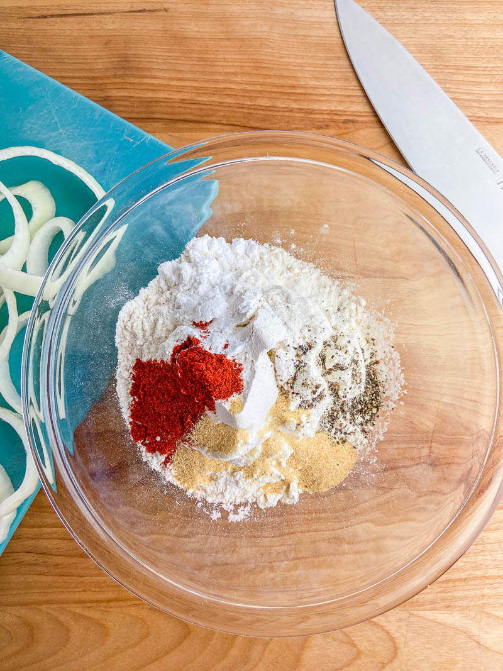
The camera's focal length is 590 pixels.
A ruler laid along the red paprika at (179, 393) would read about 60 mm.
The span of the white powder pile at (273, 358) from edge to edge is 141 mm.
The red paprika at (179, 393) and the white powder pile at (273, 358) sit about 51 mm from each other.
